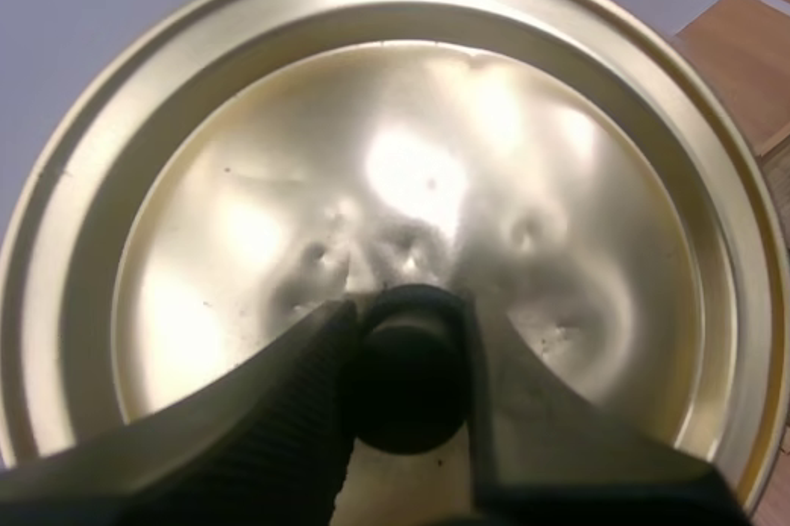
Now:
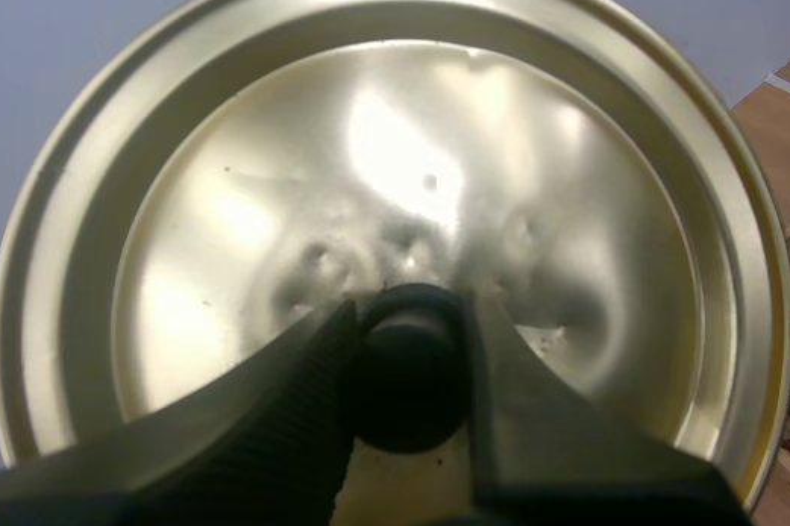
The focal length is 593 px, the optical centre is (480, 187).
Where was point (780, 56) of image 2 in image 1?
out of view
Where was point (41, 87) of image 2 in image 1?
out of view
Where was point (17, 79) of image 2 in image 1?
out of view
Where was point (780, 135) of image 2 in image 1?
[749, 48]
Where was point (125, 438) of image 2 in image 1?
on the gripper
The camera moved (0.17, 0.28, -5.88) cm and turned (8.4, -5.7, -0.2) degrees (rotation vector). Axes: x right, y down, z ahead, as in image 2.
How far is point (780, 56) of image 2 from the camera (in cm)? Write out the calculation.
Match in image 1: out of view, so can't triangulate
Depth by eye ≈ 62.1 cm
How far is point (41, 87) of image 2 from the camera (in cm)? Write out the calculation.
Match in image 1: out of view, so can't triangulate
Depth by eye ≈ 29.9 cm
